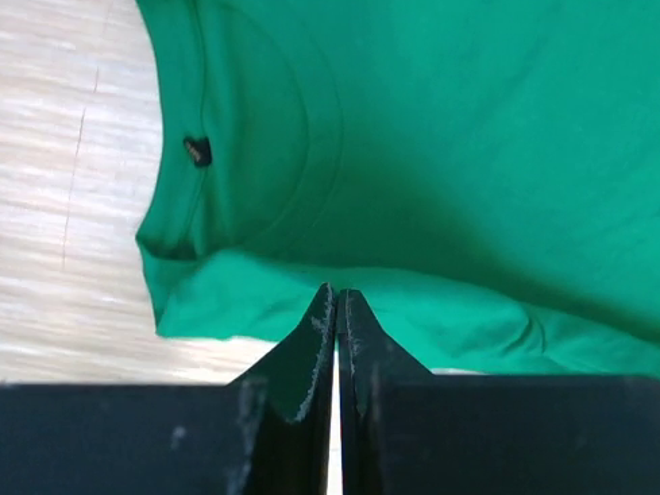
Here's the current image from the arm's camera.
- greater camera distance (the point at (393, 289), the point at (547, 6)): the point at (393, 289)
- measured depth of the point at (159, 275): 32 cm
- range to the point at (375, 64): 27 cm
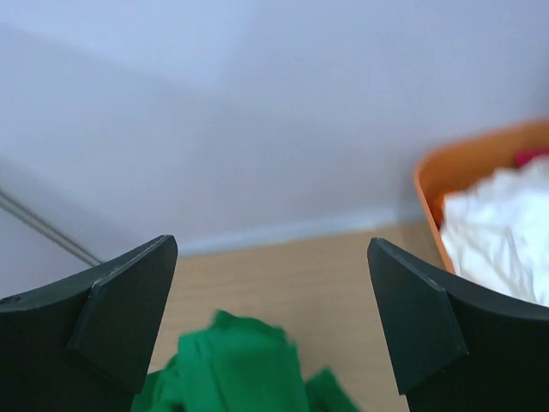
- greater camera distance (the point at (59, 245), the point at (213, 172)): the point at (59, 245)
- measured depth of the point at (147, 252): 12 cm
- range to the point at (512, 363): 6 cm
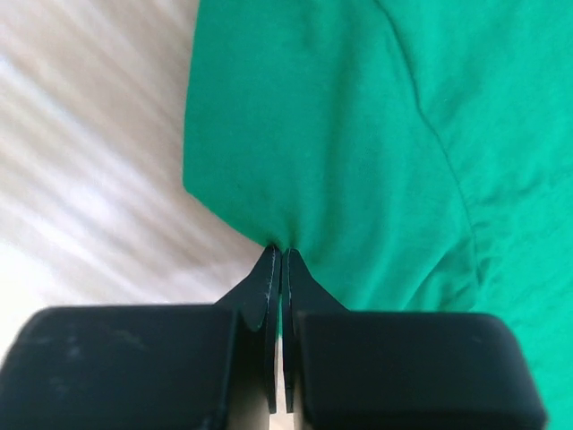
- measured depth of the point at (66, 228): 13 cm
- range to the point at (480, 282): 20 cm
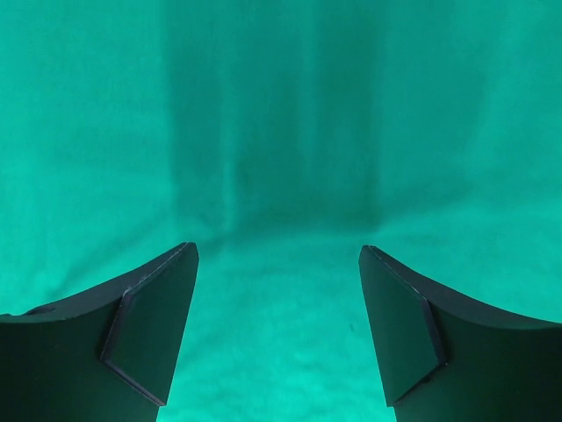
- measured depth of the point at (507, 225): 16 cm
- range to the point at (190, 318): 20 cm
